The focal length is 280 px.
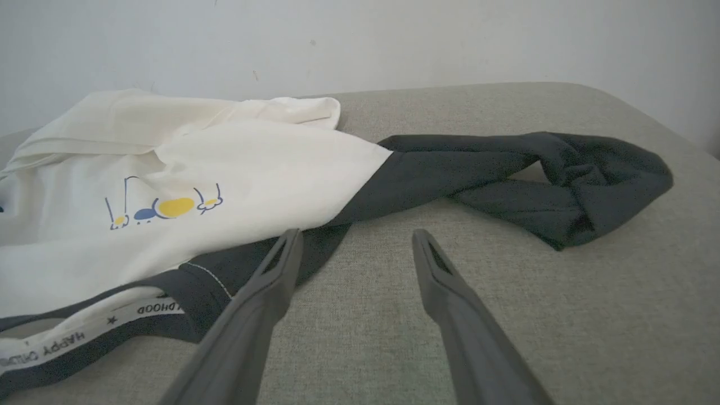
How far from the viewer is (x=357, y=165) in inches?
7.22

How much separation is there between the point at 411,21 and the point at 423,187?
0.422 metres

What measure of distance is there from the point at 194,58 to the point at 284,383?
23.77 inches

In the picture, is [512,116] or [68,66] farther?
[68,66]

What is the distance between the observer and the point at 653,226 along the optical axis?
17.1cm

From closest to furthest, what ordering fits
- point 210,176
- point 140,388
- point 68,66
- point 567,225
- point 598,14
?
point 140,388
point 567,225
point 210,176
point 598,14
point 68,66

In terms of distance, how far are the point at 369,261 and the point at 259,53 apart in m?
0.506

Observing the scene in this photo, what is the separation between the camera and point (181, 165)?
0.226 metres

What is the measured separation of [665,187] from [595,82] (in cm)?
50.3

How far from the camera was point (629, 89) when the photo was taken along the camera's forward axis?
1.694ft

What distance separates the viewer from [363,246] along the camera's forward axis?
17.3 cm

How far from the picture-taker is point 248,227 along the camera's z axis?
15.7 cm

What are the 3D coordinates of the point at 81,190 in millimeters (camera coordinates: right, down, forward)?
(-232, -9, 223)

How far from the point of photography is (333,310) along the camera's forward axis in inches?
5.82

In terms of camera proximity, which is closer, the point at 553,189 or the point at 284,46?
the point at 553,189

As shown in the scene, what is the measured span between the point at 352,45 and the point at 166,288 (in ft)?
1.628

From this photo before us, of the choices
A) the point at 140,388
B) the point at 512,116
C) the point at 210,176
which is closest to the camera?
the point at 140,388

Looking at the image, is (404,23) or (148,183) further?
(404,23)

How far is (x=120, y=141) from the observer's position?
0.753ft

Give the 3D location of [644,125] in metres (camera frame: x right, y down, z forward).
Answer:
(0.300, -0.079, 0.275)

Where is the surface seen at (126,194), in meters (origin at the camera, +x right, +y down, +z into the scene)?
(-0.182, -0.005, 0.212)

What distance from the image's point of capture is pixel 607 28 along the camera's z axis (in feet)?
1.490

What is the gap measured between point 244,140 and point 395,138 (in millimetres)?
117
